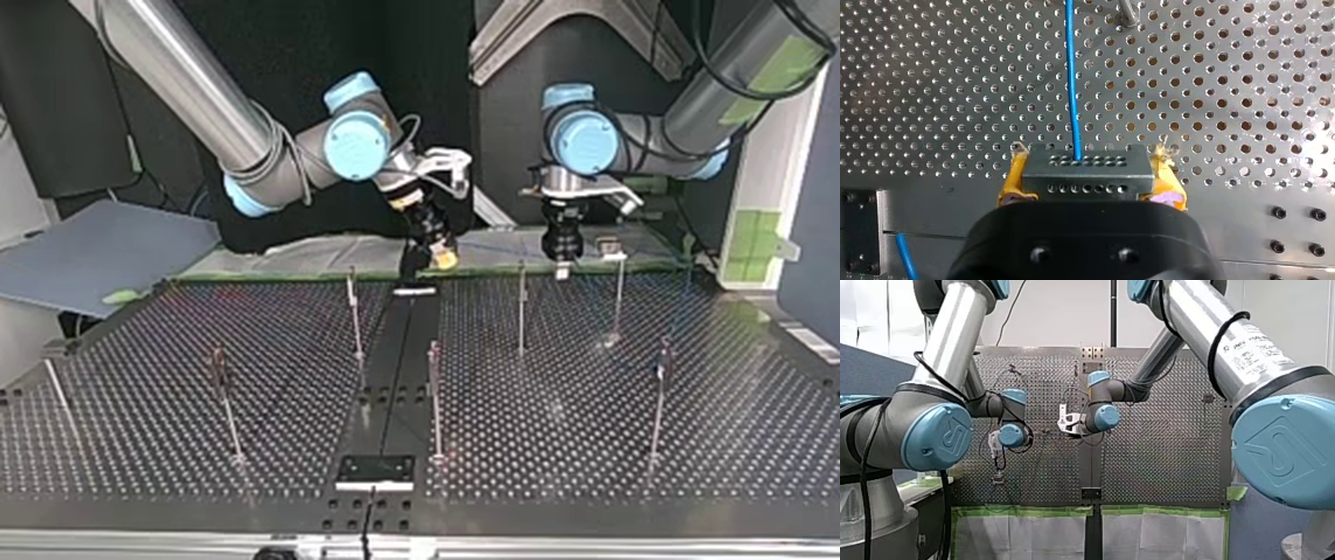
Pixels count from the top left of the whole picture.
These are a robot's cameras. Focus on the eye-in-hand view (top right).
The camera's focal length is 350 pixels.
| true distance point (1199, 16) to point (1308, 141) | 14 centimetres |
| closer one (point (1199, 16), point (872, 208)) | point (1199, 16) |
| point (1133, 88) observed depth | 33 centimetres |
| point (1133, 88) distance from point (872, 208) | 32 centimetres |
